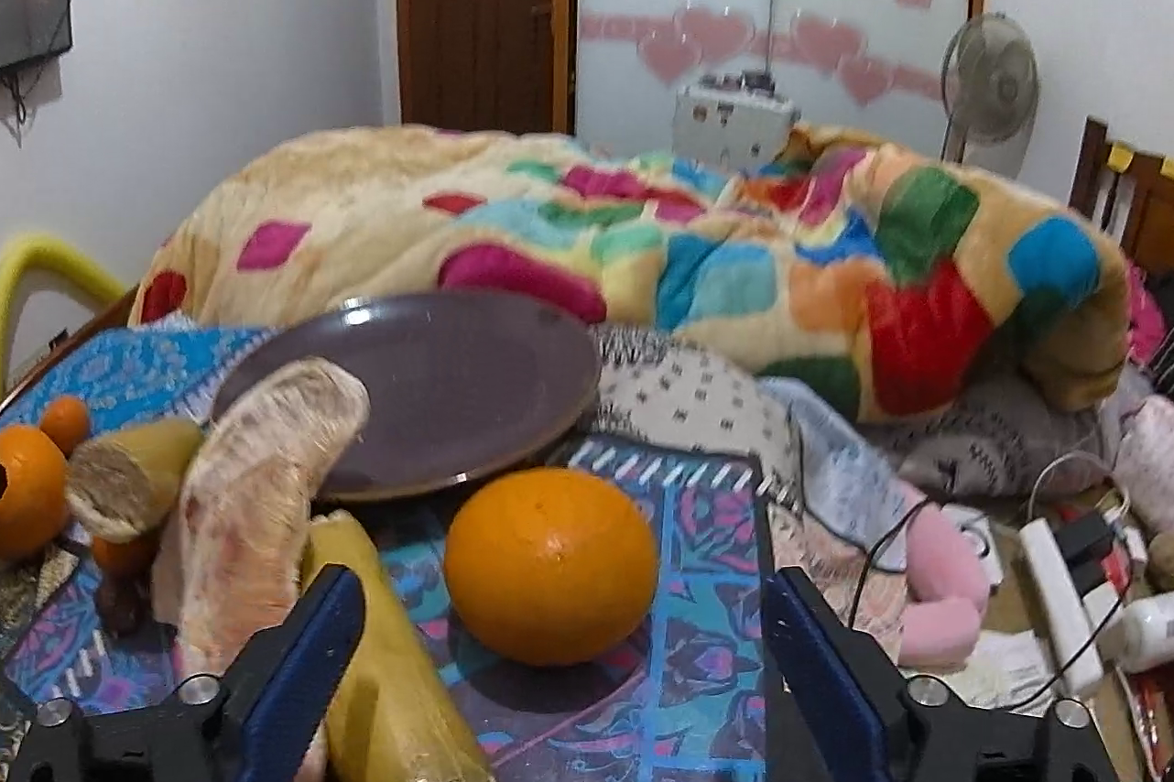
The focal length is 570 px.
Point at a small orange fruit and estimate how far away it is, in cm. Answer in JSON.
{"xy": [548, 555], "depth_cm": 14.9}
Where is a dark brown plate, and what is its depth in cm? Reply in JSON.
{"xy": [476, 381], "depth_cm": 28.8}
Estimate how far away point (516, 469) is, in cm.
22.7
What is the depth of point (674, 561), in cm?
19.8
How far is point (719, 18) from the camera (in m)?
1.534
